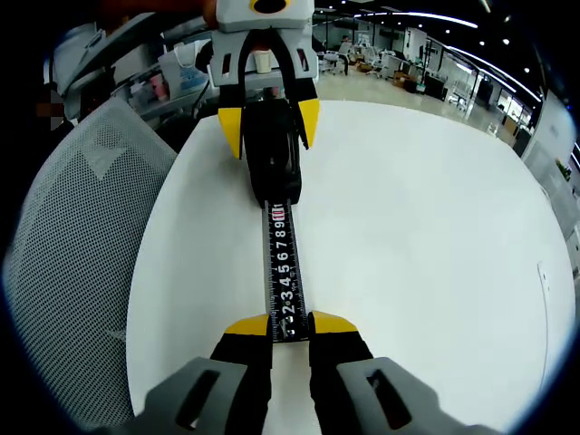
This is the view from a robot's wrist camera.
Q: the depth at the spot at pixel (263, 281), in cm?
A: ~14.2 cm.
Q: Checking: how far is the spot at pixel (303, 169) from my camera right now, in cm?
A: ~21.2 cm.
Q: Tell me by how much the spot at pixel (399, 113) is farther from the camera than the spot at pixel (144, 316). Measure in cm.
A: ~20.1 cm.
Q: Give the depth of the spot at pixel (335, 182) relative to the camera. Measure in cm.
A: ~19.8 cm.
Q: Which is the more faraway one, the spot at pixel (371, 165) or the spot at pixel (366, 340)?
A: The spot at pixel (371, 165).
Q: Now find how far the spot at pixel (371, 165) is from the spot at pixel (144, 316). Measure in cm.
A: ~29.6 cm.
